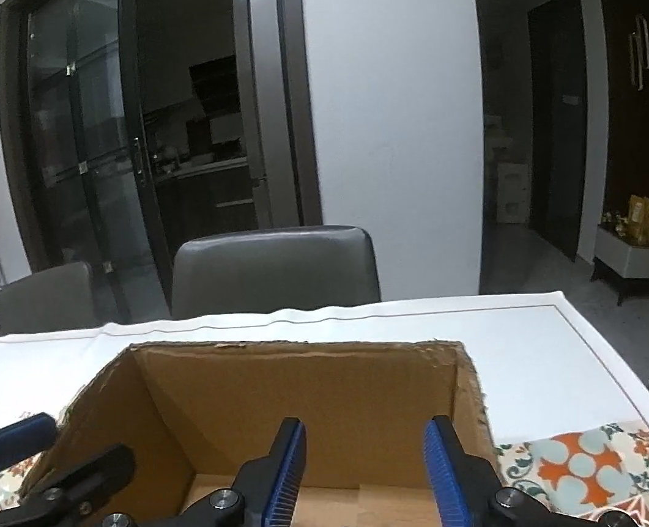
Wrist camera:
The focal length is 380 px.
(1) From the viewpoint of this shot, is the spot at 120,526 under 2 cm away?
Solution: nope
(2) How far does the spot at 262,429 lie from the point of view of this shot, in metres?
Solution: about 0.247 m
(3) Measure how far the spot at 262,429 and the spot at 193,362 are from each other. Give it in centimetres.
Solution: about 6.9 cm
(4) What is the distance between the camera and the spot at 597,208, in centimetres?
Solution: about 198.3 cm
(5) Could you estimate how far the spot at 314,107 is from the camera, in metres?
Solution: about 1.222 m
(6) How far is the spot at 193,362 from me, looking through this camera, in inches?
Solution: about 9.2 in
